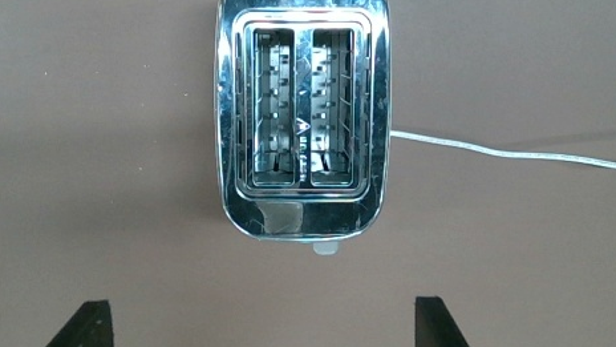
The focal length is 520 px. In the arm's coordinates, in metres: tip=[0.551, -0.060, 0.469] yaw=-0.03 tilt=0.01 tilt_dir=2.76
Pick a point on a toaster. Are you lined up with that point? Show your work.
Toaster: at (302, 118)
Spot straight below the gripper: (287, 140)
Gap right in the image ≈ 0.015 m
Gap up in the image ≈ 0.027 m
Image right, in the arm's axes = (cos(yaw), sin(yaw)) = (cos(-0.03), sin(-0.03)) = (1.000, -0.030)
Image up, in the arm's axes = (-sin(yaw), cos(yaw)) = (0.030, 1.000)
Move = gap right * image right + gap up * image up = 0.015 * (1.000, -0.030) + 0.027 * (0.030, 1.000) = (0.016, 0.027) m
Target = tip + move = (0.551, -0.060) + (0.016, 0.027) = (0.567, -0.033) m
Distance to move = sqrt(0.016^2 + 0.027^2) = 0.031 m
Lined up (within 0.02 m)? 0.031 >= 0.02, so no
